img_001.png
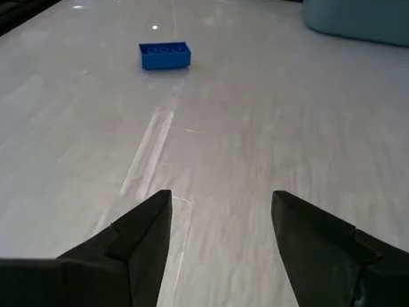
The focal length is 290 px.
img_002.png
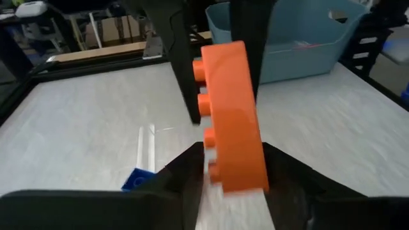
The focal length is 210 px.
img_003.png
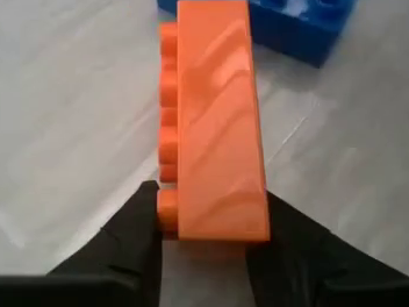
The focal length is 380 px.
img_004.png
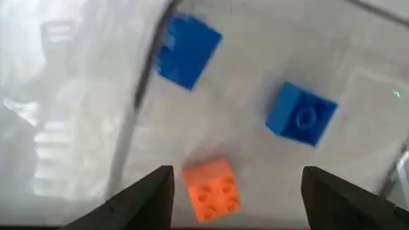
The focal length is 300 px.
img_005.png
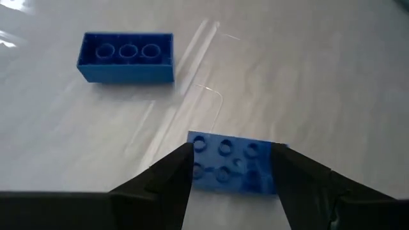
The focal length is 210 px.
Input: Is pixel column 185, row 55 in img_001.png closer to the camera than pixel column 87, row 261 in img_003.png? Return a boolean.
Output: False
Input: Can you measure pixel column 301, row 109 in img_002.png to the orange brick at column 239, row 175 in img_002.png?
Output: 324 millimeters.
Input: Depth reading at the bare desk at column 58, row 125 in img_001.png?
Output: 287 millimeters.
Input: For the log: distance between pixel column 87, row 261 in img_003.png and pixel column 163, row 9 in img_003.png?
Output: 110 millimeters.
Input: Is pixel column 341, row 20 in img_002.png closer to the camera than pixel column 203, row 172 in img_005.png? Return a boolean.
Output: False
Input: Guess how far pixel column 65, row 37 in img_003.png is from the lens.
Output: 136 millimeters.
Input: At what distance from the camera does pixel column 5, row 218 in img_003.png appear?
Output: 113 millimeters.
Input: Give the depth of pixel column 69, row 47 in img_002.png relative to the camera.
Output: 2169 millimeters.
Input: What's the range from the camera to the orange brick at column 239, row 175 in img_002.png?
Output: 84 millimeters.
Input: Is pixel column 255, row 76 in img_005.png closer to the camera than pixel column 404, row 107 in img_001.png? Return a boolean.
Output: True
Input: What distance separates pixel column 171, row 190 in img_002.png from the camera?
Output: 61 millimeters.
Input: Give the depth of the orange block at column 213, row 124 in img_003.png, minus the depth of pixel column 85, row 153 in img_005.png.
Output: -51 millimeters.
